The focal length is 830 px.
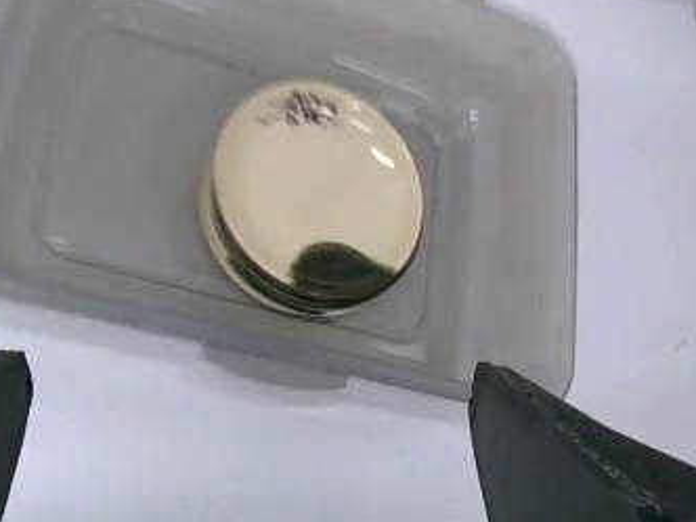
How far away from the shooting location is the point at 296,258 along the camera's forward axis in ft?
1.732

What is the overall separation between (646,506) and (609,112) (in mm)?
736

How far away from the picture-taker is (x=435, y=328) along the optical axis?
62.2 centimetres

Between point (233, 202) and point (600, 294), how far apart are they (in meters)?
0.341

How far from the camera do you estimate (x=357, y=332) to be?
1.944ft

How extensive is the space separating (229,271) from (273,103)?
0.115 meters

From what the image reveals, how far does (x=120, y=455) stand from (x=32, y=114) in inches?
9.13

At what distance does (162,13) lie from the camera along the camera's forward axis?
0.597 meters

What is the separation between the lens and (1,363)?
0.134 m

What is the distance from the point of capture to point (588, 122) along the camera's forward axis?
0.758 metres

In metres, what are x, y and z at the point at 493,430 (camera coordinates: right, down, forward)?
(0.023, 0.027, 0.134)

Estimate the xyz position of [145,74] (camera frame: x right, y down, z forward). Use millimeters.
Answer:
(-144, -132, 578)

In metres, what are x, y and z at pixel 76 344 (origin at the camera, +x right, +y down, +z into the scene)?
(-0.170, 0.053, 0.503)

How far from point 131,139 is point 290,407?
8.41 inches

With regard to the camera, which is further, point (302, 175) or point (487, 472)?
point (302, 175)

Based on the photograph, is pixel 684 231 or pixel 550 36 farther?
pixel 684 231

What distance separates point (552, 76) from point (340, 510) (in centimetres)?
36.2

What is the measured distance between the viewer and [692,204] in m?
0.784

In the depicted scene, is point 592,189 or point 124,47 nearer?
point 124,47

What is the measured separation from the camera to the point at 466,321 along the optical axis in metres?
0.636

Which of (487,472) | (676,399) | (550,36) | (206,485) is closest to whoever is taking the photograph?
(487,472)

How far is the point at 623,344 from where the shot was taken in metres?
0.698

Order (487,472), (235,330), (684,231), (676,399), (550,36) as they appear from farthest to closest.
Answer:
(684,231)
(676,399)
(550,36)
(235,330)
(487,472)
